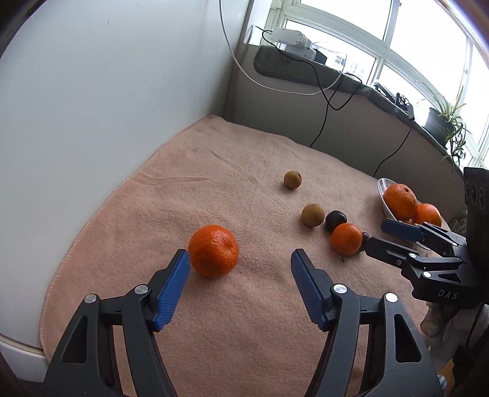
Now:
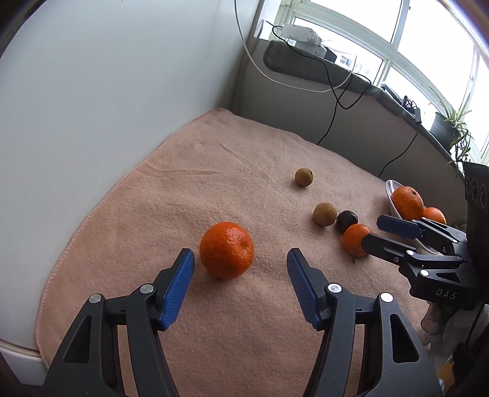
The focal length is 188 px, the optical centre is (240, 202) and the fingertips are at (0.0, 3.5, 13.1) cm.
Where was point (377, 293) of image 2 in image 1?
[377, 293]
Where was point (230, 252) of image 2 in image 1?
[215, 252]
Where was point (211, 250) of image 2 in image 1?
[197, 251]
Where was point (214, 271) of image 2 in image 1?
[201, 271]
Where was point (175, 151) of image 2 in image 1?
[168, 159]
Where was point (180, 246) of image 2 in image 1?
[172, 248]
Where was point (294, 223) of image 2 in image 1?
[281, 225]
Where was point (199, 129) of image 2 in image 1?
[191, 137]
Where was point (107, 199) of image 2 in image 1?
[105, 207]
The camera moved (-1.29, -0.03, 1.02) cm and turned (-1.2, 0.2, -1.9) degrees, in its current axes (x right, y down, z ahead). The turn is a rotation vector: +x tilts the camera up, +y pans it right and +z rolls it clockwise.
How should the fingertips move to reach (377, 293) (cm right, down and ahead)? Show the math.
In image 1: (377, 293)
Lens distortion: too large to triangulate
Depth ~ 14.6 cm
Right of the camera ~ 14.9 cm
Down from the camera ~ 9.9 cm
From the fingertips = (right, down, depth) - fingertips = (14.9, 9.9, 14.6) - (0.0, 3.5, 13.1) = (14.9, 6.4, 1.5) cm
Is that point where the fingertips would close? no
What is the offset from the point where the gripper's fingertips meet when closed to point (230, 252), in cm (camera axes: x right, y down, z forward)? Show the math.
In image 1: (215, 252)
Lens distortion: too large to triangulate
Depth ~ 11.7 cm
Right of the camera = (x - centre x) * depth / focal length = (230 - 240) * 11.7 / 188 = -0.6 cm
Down from the camera = (y - centre y) * depth / focal length = (252 - 202) * 11.7 / 188 = 3.1 cm
From the fingertips = (right, down, depth) - fingertips = (-0.6, 3.1, 11.7) - (0.0, 3.5, 13.1) = (-0.6, -0.4, -1.4) cm
Is that point where the fingertips would close? yes
